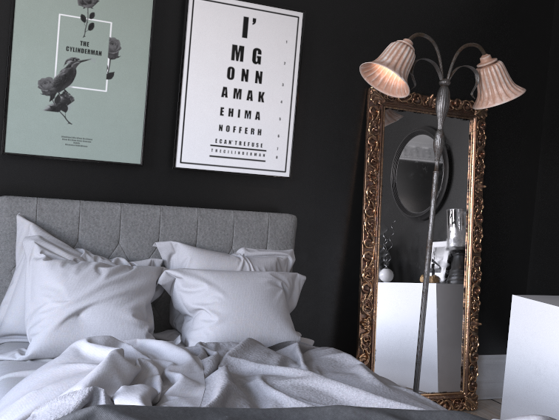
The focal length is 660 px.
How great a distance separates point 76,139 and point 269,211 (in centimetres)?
130

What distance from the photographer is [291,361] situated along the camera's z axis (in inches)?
119

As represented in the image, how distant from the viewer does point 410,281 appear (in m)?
4.56

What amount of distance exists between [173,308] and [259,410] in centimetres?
163

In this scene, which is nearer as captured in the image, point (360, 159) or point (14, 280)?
point (14, 280)

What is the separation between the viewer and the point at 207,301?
3.38 metres

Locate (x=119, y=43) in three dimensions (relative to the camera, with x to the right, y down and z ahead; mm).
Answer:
(-922, -959, 3720)

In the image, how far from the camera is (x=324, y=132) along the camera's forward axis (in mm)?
4362

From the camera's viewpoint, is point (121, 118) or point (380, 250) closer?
point (121, 118)

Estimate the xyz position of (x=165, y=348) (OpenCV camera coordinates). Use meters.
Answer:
(-0.48, 0.58, 2.75)

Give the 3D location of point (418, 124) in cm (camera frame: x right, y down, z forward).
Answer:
(97, -60, 462)

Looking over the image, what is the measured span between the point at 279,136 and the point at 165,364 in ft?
6.33

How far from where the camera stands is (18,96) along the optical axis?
3516mm

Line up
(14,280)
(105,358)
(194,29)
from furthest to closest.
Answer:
(194,29) → (14,280) → (105,358)

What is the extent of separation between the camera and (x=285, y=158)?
421 cm

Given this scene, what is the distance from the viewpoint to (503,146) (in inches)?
196

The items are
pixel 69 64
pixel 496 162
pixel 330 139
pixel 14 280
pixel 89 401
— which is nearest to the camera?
pixel 89 401

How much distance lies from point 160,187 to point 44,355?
1314 mm

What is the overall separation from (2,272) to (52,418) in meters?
1.64

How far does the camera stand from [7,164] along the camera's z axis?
11.7 feet

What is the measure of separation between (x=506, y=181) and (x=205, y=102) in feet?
7.99

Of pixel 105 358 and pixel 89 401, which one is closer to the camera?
pixel 89 401

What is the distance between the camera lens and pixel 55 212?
3.54 metres
